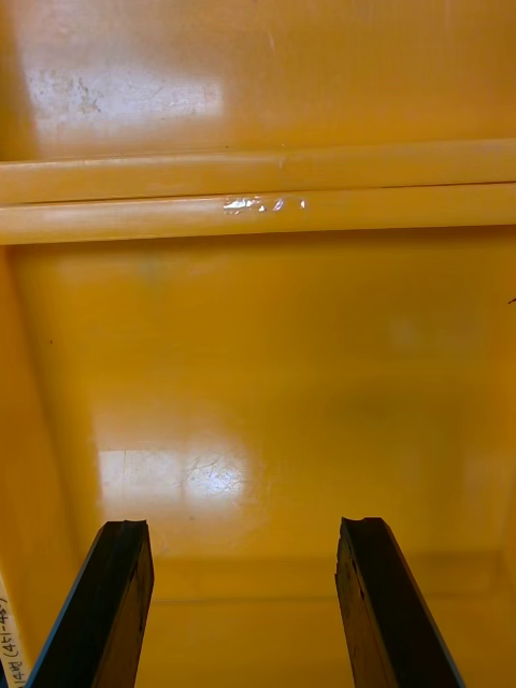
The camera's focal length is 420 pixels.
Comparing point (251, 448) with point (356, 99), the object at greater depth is point (251, 448).
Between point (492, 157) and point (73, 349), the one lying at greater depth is point (73, 349).
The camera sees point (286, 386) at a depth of 10.0 in.
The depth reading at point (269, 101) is 8.1 in.
